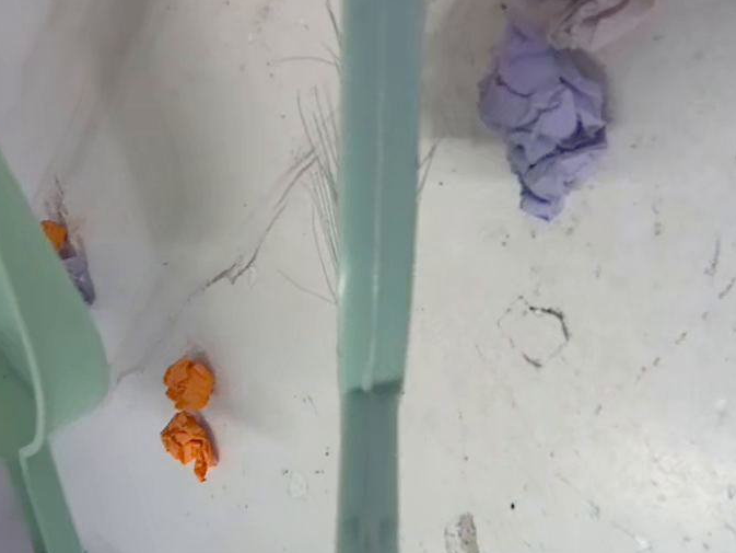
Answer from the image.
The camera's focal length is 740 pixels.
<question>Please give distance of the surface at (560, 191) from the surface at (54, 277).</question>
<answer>roughly 18.3 centimeters</answer>
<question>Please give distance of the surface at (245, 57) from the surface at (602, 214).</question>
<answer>roughly 16.6 centimeters</answer>
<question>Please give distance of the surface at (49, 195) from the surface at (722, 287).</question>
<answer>roughly 43.9 centimeters</answer>
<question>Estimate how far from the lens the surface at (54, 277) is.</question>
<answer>roughly 27.0 centimeters</answer>
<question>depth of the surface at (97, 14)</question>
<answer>roughly 38.7 centimeters</answer>
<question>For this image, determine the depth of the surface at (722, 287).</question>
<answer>roughly 18.1 centimeters</answer>
